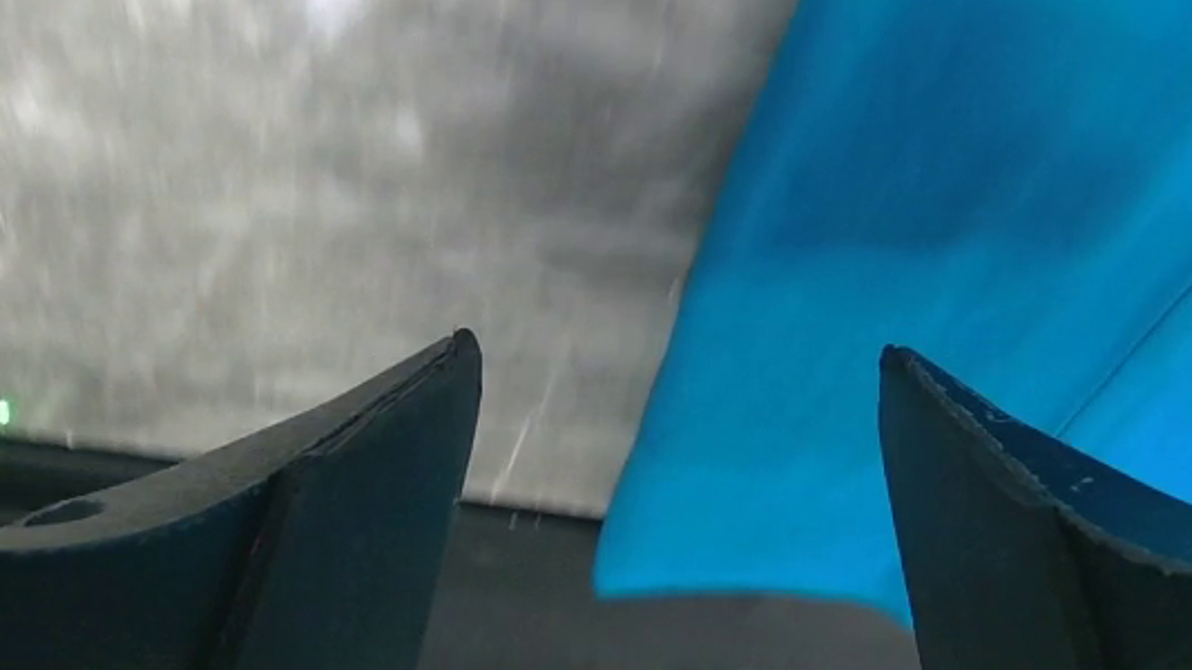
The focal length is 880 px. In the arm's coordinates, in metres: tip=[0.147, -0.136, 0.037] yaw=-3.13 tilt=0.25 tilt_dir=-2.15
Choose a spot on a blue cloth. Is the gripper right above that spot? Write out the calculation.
Blue cloth: pixel (1083, 144)
Where the gripper would land: (660, 240)
Gap right in the picture: about 0.081 m
Gap up in the picture: about 0.021 m
Picture right, in the arm's axes = (cos(yaw), sin(yaw)) = (cos(-3.13), sin(-3.13)) = (-1.000, -0.012)
Picture up, in the arm's axes = (-sin(yaw), cos(yaw)) = (0.012, -1.000)
Move = gap right * picture right + gap up * picture up = 0.081 * (-1.000, -0.012) + 0.021 * (0.012, -1.000) = (-0.081, -0.022) m
New position = tip + move = (0.147, -0.136) + (-0.081, -0.022) = (0.066, -0.158) m
Distance to move = sqrt((-0.081)^2 + (-0.022)^2) = 0.084 m
Lined up (within 0.02 m)? 0.084 >= 0.02, so no
